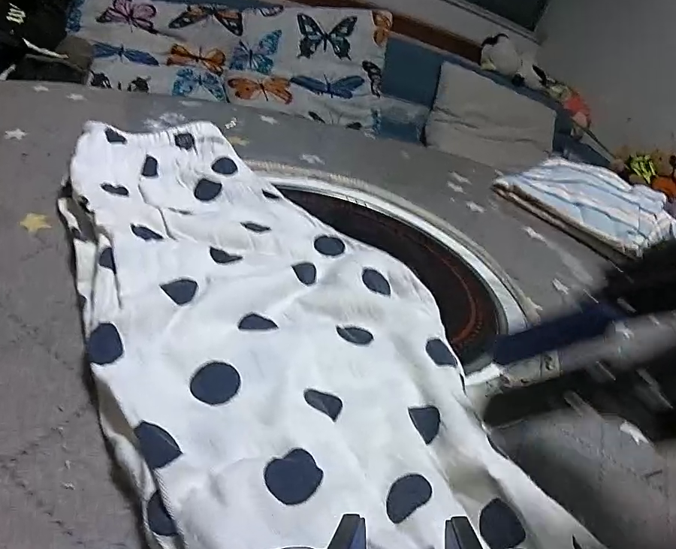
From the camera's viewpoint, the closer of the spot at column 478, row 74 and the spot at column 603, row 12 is the spot at column 478, row 74.
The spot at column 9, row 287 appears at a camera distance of 0.26 meters.
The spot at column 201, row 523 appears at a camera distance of 0.16 meters.
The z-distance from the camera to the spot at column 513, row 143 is 2.24 meters.
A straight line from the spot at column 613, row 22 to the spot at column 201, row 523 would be 3.09 meters long.
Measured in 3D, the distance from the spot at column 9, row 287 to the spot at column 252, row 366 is 0.14 meters.
